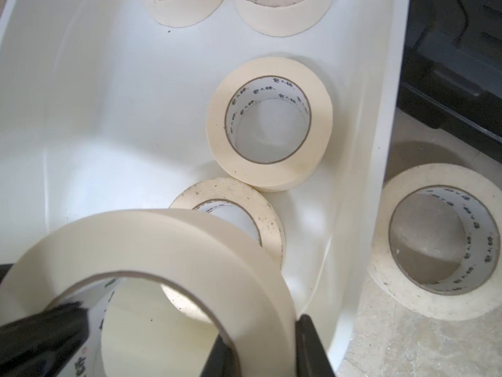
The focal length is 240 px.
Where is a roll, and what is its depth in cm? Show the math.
Pixel: (465, 296)
Edge pixels: (437, 318), (462, 167)
Size in pixels = sqrt((462 - 437)**2 + (318 - 167)**2) = 153 px
True size ~ 11.3 cm
Depth = focal length * true size / size in pixels = 240 * 11.3 / 153 = 17.7 cm
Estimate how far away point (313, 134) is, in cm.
21.2
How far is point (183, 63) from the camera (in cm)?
28.3
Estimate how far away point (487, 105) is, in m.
0.175
